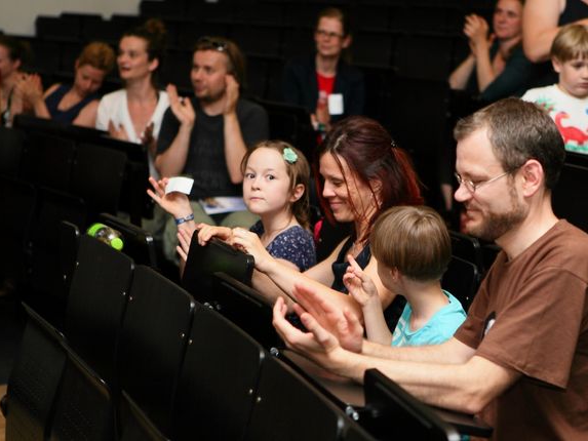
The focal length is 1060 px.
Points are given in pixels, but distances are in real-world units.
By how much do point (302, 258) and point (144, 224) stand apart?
69.7 inches

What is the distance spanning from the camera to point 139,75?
5.22m

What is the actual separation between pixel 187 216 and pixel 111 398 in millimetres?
1501

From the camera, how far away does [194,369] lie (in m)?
2.22

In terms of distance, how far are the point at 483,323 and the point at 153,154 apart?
3.10m

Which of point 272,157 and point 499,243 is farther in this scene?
point 272,157

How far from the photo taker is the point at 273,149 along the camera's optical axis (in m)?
3.32

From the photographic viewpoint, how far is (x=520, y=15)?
560cm

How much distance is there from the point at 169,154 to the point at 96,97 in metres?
1.31

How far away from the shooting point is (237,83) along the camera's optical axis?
15.6 feet

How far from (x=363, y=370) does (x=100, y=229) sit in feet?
5.36

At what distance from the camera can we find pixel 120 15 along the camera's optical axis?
378 inches

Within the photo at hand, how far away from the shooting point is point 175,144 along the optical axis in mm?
4638

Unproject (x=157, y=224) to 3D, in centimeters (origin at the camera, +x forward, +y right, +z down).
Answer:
(482, -62, 2)

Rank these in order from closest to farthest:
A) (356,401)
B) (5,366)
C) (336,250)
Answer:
(356,401)
(336,250)
(5,366)

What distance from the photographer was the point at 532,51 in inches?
160

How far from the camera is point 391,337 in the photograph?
2.44m

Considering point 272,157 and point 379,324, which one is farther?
point 272,157

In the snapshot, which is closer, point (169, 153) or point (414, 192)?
point (414, 192)

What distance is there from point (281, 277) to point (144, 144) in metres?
2.41

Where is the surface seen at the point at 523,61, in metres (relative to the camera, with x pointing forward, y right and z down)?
(4.62, 1.01, -0.70)

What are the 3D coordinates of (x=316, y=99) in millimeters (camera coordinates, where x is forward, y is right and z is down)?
(6108, 130, -696)

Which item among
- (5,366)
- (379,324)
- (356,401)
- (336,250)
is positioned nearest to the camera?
(356,401)
